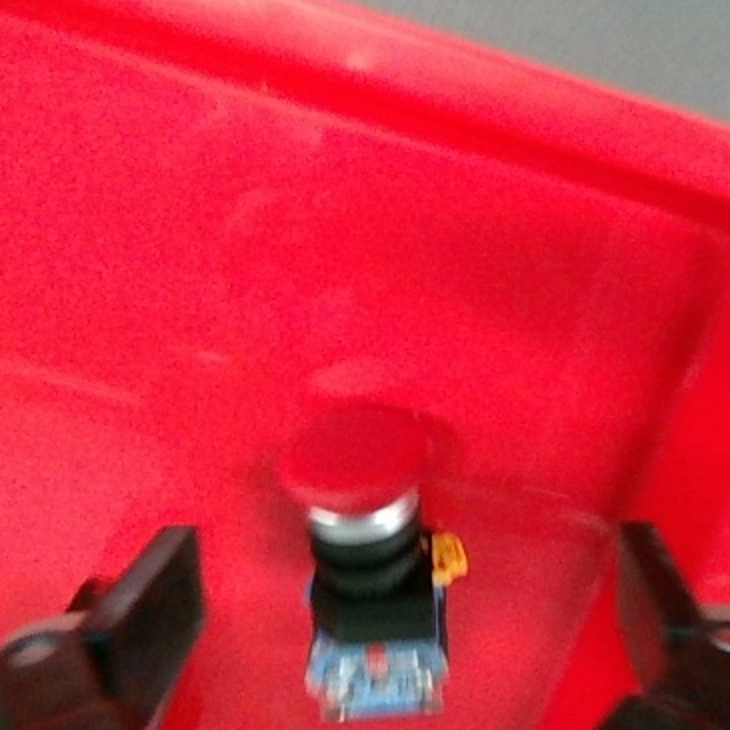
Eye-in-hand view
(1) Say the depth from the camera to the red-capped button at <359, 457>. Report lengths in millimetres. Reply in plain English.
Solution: In this image, the depth of the red-capped button at <359, 457> is roughly 196 millimetres.
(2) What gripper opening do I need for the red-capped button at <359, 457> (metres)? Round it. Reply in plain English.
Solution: Edge to edge, the red-capped button at <359, 457> spans 0.04 metres.
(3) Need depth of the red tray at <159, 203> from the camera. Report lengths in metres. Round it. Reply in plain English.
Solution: The range from the camera to the red tray at <159, 203> is 0.19 metres.
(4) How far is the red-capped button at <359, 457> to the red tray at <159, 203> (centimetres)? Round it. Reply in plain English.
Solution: Measured point to point, the red-capped button at <359, 457> and the red tray at <159, 203> are 8 centimetres apart.
